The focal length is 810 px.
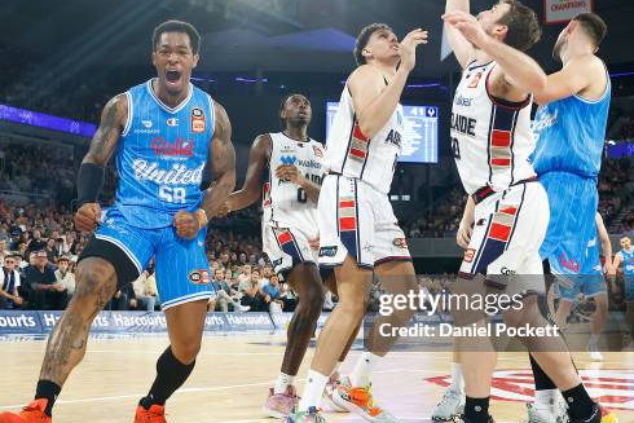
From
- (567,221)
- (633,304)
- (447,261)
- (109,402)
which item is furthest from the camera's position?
(447,261)

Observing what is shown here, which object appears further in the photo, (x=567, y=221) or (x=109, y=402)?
(x=109, y=402)

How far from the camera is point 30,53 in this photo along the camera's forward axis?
2897 cm

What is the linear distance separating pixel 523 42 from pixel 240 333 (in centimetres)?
1317

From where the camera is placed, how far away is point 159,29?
14.1 ft

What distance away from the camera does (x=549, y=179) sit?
4521 millimetres

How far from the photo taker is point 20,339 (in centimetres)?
1271

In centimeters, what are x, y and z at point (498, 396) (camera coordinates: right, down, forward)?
(130, 132, 582)

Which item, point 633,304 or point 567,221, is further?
point 633,304

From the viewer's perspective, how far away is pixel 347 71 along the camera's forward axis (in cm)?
3224

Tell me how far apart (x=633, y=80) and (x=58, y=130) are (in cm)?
2176

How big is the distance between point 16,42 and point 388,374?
25.2 meters

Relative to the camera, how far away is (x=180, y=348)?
160 inches

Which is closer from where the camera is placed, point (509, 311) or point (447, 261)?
point (509, 311)

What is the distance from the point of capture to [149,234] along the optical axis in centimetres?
399

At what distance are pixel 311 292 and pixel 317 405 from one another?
4.72ft

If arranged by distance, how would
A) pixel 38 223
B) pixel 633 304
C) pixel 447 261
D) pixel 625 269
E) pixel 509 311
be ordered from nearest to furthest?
pixel 509 311 < pixel 625 269 < pixel 633 304 < pixel 38 223 < pixel 447 261

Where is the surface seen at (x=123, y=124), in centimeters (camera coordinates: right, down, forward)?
(-98, -44, 409)

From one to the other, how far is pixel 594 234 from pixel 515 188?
121 centimetres

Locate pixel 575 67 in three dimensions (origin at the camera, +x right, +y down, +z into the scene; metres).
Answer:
(1.33, -0.74, 4.23)

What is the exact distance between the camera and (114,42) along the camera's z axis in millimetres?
29117

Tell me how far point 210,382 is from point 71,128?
2469 centimetres

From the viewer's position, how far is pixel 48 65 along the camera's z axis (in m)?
29.5
